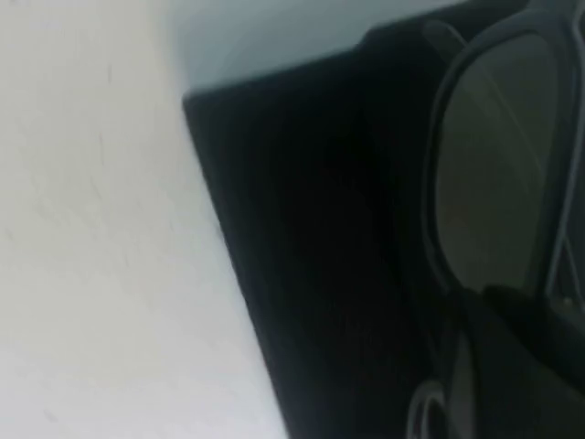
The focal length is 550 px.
The camera is separated from the spot at pixel (x=196, y=173) by 9.3 inches.
From the viewpoint of this photo, the black case at pixel (x=302, y=238) is 9.3 inches away.
Looking through the camera, the spot at pixel (x=165, y=180) is about 9.3 inches away.
